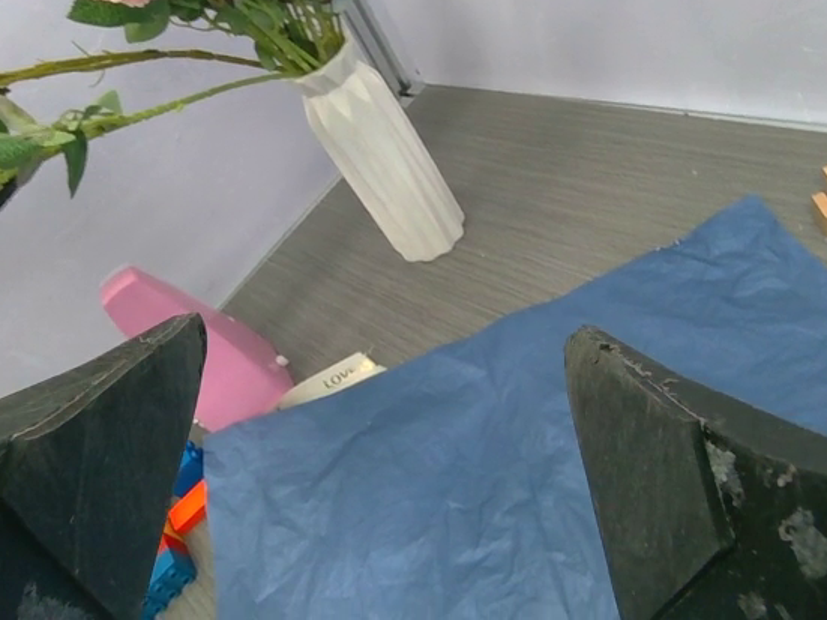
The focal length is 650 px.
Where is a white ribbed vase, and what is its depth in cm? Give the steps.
Position in the image: (383, 155)
Edges: (345, 178), (414, 130)
Span in pixels = sqrt((414 - 345)^2 + (178 - 130)^2) = 84 px
Physical span: about 7.8 cm
Depth = focal length * physical span / span in pixels = 650 * 7.8 / 84 = 60.4 cm
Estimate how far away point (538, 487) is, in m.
0.473
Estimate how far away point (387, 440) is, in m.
0.551
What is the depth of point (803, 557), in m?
0.064
